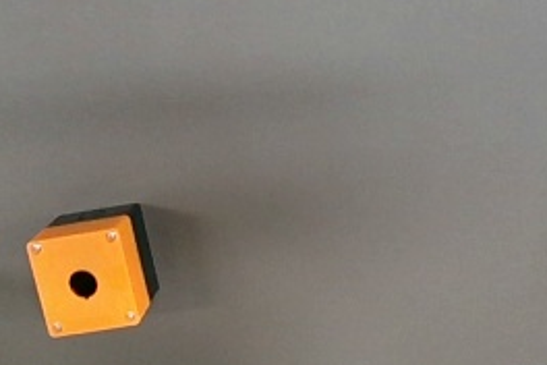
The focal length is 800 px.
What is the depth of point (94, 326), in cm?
60.7
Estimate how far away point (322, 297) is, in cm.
66.4
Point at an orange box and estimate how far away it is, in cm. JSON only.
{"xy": [94, 274], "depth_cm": 61.2}
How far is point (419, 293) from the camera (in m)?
0.66
